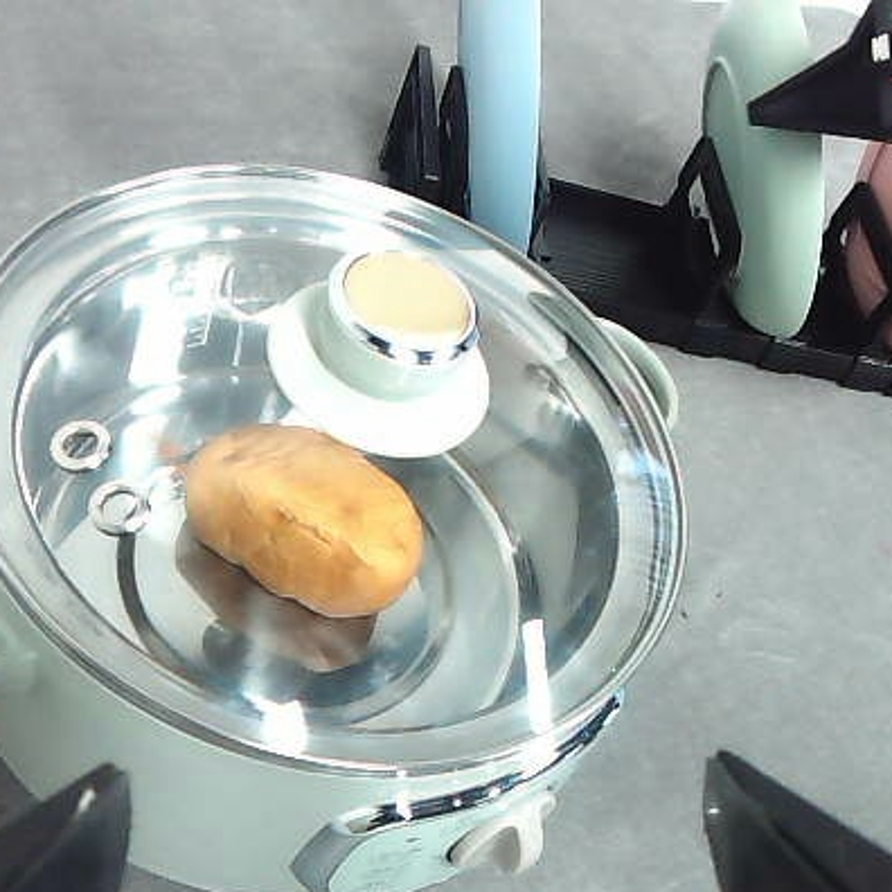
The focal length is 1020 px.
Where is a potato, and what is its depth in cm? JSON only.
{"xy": [291, 505], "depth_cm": 36.3}
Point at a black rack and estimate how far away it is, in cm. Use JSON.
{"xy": [652, 264], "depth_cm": 67.6}
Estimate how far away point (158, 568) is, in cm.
40.3
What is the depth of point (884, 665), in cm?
55.2
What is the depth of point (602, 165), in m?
0.739
